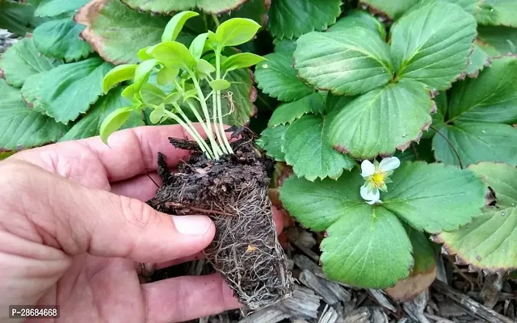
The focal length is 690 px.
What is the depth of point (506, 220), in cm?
33.0
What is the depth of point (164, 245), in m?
0.31
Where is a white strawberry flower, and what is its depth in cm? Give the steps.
Position in the image: (376, 178)
Edge pixels: (365, 199), (390, 157)
Size in the image = √((390 − 365)² + (199 − 157)²) = 49 px
Real size ≈ 2.4 cm
Distance = focal length × real size / size in the image = 690 × 2.4 / 49 = 33.8 cm
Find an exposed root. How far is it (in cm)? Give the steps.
Position in the image: (233, 220)
Edge pixels: (197, 154), (276, 301)
Size in the image = √((276 − 197)² + (301 − 154)²) = 167 px
Real size ≈ 7.9 cm
Distance = focal length × real size / size in the image = 690 × 7.9 / 167 = 32.6 cm
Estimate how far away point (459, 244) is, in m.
0.33
